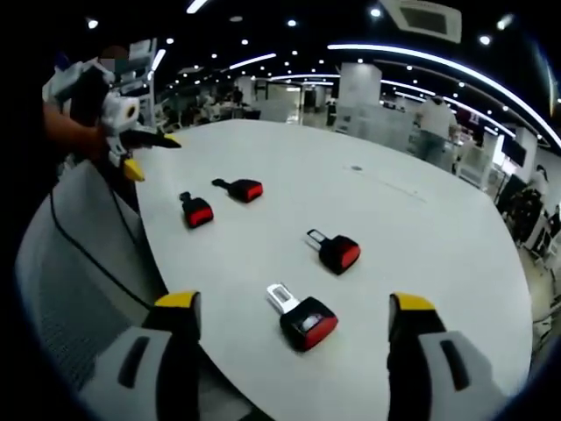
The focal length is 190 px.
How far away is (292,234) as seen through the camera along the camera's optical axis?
31.3 cm

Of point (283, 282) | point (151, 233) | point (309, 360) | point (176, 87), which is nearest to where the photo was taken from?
point (309, 360)

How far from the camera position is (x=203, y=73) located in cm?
419.7

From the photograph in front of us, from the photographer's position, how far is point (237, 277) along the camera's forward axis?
235mm

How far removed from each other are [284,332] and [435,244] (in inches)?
13.70

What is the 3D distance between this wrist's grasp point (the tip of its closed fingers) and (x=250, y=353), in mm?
99

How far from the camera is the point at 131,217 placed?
0.297 metres

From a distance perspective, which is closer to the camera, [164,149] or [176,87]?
[164,149]

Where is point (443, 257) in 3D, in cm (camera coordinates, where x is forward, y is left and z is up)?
(26.5, -31.5, -8.8)

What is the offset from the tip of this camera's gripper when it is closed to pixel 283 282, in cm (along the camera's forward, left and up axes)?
(10.7, 0.8, -2.9)

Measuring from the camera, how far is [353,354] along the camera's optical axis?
149mm

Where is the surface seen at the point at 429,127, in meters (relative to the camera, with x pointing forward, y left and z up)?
(1.583, -1.775, 1.070)

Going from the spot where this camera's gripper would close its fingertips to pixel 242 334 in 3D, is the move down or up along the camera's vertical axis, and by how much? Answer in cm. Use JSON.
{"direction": "down", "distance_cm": 7.2}

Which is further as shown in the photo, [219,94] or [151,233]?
[219,94]

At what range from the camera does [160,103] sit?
3.816m

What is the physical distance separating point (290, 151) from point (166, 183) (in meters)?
0.484

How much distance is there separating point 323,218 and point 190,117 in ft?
19.018

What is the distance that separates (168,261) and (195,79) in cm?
645.9

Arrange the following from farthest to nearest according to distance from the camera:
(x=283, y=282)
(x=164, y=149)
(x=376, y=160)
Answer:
(x=164, y=149)
(x=376, y=160)
(x=283, y=282)

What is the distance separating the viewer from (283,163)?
1.956 feet

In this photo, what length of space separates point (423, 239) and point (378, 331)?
0.803ft

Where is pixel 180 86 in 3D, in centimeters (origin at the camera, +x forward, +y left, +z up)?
(399.9, 331.9, 397.0)

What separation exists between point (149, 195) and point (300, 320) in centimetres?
49.4

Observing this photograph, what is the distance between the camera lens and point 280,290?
220 millimetres

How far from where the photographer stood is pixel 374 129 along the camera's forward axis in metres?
1.356

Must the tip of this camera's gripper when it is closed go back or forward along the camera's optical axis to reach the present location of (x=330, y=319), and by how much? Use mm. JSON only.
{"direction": "forward", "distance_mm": 40}

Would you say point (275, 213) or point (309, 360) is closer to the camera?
point (309, 360)
